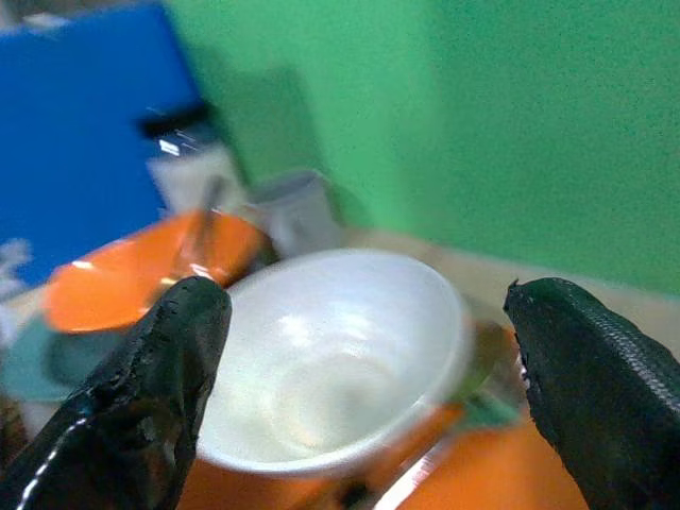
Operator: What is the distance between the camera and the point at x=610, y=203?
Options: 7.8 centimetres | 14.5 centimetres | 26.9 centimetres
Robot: 26.9 centimetres
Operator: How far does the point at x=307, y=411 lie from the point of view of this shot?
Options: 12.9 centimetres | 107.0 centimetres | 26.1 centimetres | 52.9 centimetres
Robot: 26.1 centimetres
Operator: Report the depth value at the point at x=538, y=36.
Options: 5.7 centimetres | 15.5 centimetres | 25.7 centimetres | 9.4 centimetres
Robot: 25.7 centimetres
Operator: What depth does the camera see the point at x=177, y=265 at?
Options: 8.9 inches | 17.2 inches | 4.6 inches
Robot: 17.2 inches
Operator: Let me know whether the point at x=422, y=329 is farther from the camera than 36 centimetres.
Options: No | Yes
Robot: No
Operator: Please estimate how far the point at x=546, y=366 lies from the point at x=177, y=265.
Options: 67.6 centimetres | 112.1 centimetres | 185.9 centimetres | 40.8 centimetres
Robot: 40.8 centimetres
